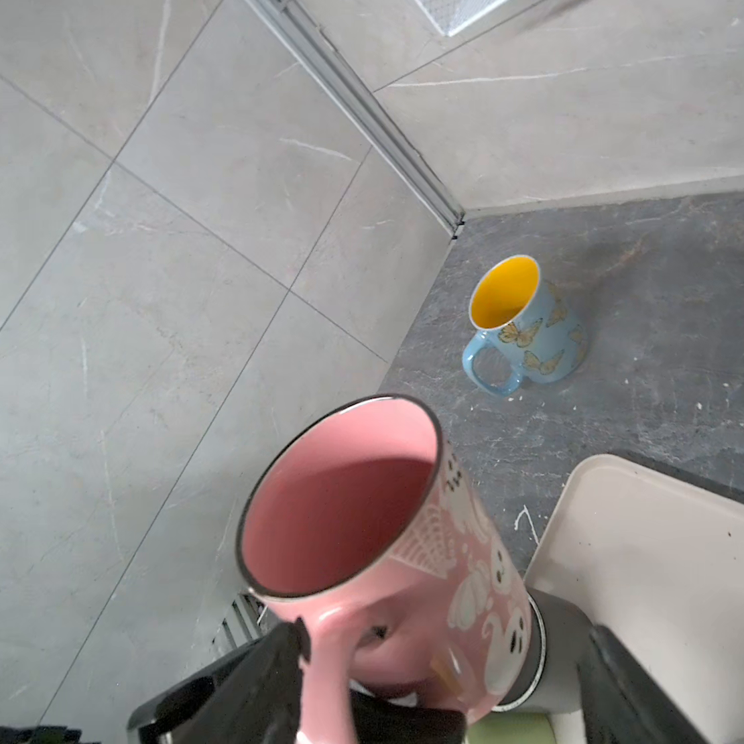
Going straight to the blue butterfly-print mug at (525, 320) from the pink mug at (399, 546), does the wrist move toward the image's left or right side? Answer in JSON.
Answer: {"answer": "right"}
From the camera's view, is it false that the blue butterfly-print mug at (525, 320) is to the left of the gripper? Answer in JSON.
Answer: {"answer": "yes"}
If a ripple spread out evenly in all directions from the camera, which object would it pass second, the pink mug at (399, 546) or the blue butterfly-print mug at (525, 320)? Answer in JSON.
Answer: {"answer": "the blue butterfly-print mug"}
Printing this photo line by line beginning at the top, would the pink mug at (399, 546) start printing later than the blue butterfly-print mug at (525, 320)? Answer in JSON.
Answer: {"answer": "yes"}
